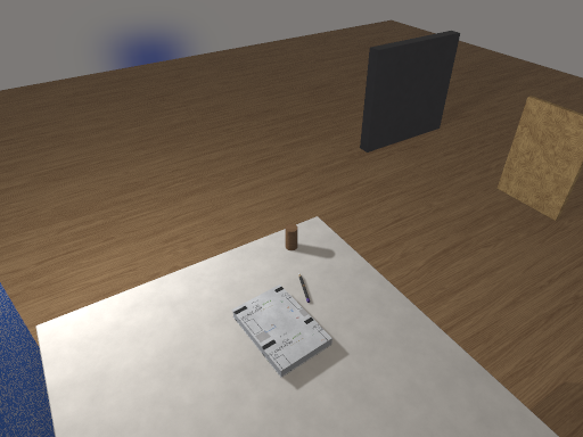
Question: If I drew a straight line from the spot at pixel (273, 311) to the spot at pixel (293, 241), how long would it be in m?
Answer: about 0.248 m

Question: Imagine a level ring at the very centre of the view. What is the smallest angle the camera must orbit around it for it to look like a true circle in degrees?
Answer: about 52 degrees

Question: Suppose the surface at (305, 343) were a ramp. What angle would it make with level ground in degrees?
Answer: about 0 degrees

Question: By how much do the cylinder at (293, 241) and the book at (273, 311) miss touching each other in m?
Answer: about 0.157 m

